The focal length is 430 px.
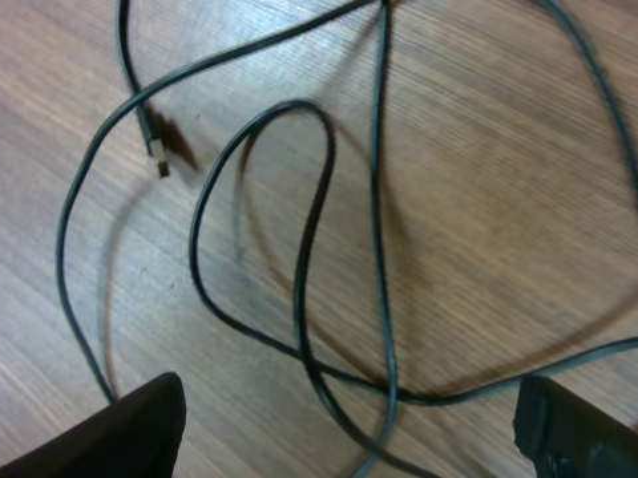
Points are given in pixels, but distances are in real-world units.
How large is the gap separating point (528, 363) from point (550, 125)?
8.6 centimetres

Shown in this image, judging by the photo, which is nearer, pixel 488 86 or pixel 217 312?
pixel 488 86

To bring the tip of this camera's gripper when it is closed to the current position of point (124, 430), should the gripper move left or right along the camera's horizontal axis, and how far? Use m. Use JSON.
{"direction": "left", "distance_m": 0.040}

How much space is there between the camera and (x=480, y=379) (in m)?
0.16

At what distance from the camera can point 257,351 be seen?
19.7 cm

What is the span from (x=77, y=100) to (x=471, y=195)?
19.4 centimetres

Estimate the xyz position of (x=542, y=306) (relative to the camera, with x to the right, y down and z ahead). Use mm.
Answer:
(81, 24, 148)

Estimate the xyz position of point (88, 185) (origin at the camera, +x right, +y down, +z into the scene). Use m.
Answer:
(-0.114, -0.027, 0.225)

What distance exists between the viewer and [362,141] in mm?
168

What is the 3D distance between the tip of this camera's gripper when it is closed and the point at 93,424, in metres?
0.05

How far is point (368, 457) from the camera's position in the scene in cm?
18.1

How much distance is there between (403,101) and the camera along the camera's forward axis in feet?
0.53

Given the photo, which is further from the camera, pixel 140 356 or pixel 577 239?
pixel 140 356

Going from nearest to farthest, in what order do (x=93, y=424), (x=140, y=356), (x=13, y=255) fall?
(x=93, y=424) < (x=140, y=356) < (x=13, y=255)

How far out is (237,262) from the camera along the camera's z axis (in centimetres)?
19.6

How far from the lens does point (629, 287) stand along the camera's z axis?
0.450ft

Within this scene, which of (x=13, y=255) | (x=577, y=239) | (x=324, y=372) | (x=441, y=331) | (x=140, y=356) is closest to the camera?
(x=577, y=239)

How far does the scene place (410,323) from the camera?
168 millimetres

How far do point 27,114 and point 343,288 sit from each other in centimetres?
19.2

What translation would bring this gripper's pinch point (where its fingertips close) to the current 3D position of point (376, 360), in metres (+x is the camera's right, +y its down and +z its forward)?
(0.016, 0.015, 0.081)

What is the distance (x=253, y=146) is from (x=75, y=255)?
0.12 meters

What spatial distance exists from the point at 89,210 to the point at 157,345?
0.250 feet

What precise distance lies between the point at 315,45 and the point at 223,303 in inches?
4.65

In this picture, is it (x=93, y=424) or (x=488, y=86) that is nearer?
(x=93, y=424)

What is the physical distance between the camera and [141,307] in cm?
22.0

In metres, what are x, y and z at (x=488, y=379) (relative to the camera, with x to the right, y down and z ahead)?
(0.065, 0.053, 0.158)

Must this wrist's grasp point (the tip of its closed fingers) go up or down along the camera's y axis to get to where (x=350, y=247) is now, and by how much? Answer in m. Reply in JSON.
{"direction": "up", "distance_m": 0.031}
